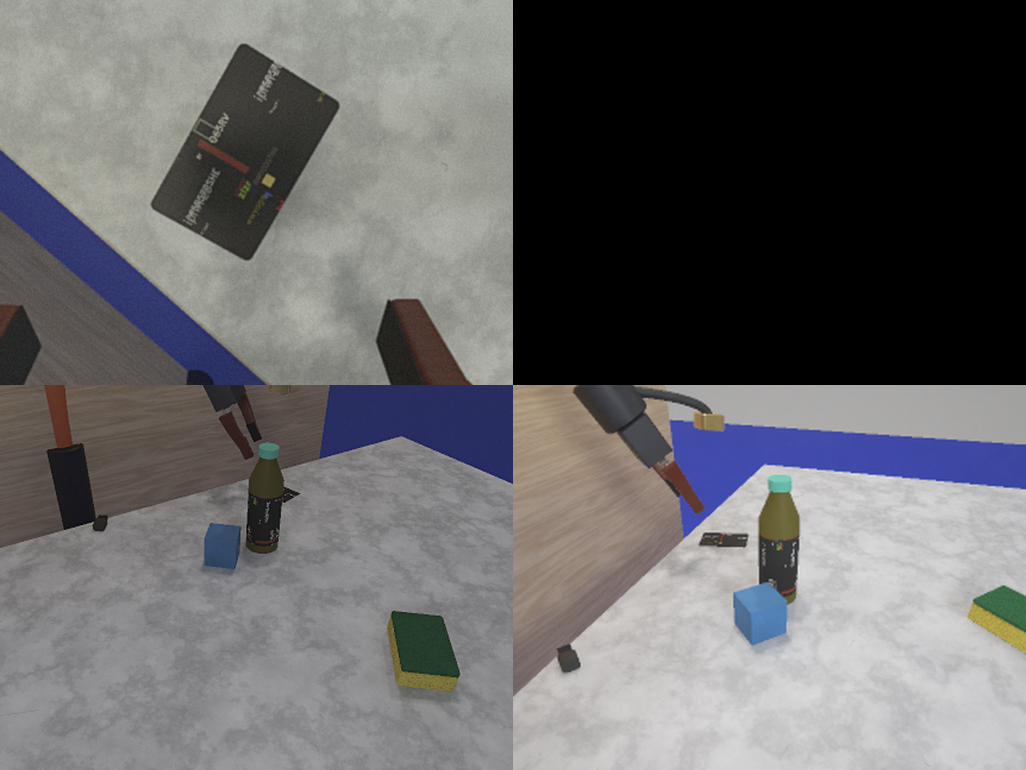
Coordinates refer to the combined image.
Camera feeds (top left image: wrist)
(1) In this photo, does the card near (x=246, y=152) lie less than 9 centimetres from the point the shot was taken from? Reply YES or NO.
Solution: NO
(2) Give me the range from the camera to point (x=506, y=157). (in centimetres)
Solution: 20.5 centimetres
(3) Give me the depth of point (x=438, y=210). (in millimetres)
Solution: 202 millimetres
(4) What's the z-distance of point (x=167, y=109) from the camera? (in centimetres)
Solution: 18.6 centimetres
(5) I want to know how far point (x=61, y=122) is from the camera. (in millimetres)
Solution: 181 millimetres
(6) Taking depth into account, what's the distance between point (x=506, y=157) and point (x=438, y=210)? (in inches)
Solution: 1.6 inches
